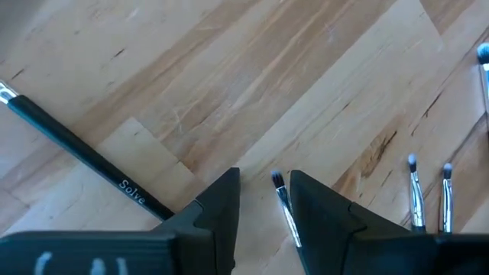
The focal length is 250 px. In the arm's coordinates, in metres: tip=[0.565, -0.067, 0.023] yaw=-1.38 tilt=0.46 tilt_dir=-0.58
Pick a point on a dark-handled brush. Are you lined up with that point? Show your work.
Dark-handled brush: pixel (76, 149)
Spot straight below the gripper: (269, 183)
Offset right in the picture ≈ -0.072 m
Offset up in the picture ≈ 0.017 m
Picture right, in the arm's axes = (cos(yaw), sin(yaw)) = (cos(-1.38), sin(-1.38)) = (0.190, -0.982)
Picture up, in the arm's axes = (-sin(yaw), cos(yaw)) = (0.982, 0.190)
Move = offset right × picture right + offset up × picture up = -0.072 × (0.190, -0.982) + 0.017 × (0.982, 0.190) = (0.003, 0.074) m
Target = tip + move = (0.565, -0.067) + (0.003, 0.074) = (0.568, 0.007) m
Length of the move = √(0.003² + 0.074²) = 0.074 m
Lined up (within 0.02 m)? 0.074 ≥ 0.02, so no
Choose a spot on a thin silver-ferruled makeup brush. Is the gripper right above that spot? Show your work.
Thin silver-ferruled makeup brush: pixel (284, 205)
Spot straight below the gripper: (269, 183)
Offset right in the picture ≈ 0.005 m
Offset up in the picture ≈ -0.010 m
Picture right, in the arm's axes = (cos(yaw), sin(yaw)) = (cos(-1.38), sin(-1.38)) = (0.190, -0.982)
Picture up, in the arm's axes = (-sin(yaw), cos(yaw)) = (0.982, 0.190)
Move = offset right × picture right + offset up × picture up = 0.005 × (0.190, -0.982) + (-0.010) × (0.982, 0.190) = (-0.009, -0.007) m
Target = tip + move = (0.565, -0.067) + (-0.009, -0.007) = (0.556, -0.074) m
Length of the move = √((-0.009)² + (-0.007)²) = 0.011 m
Lined up (within 0.02 m)? 0.011 < 0.02, so yes
